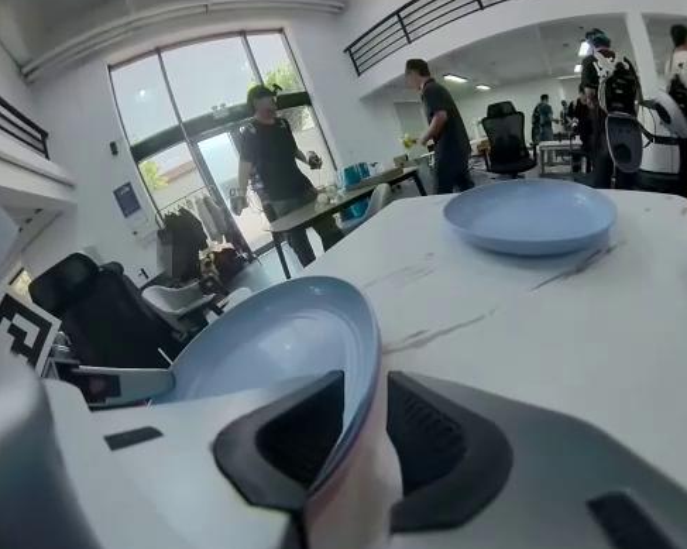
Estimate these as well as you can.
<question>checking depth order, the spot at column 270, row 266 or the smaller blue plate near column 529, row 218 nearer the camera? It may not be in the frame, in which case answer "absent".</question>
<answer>The smaller blue plate near column 529, row 218</answer>
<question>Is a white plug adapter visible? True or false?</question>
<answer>False</answer>
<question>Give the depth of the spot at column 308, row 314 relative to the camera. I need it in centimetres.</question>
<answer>18 centimetres</answer>
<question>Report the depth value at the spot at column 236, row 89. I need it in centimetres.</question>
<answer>291 centimetres</answer>
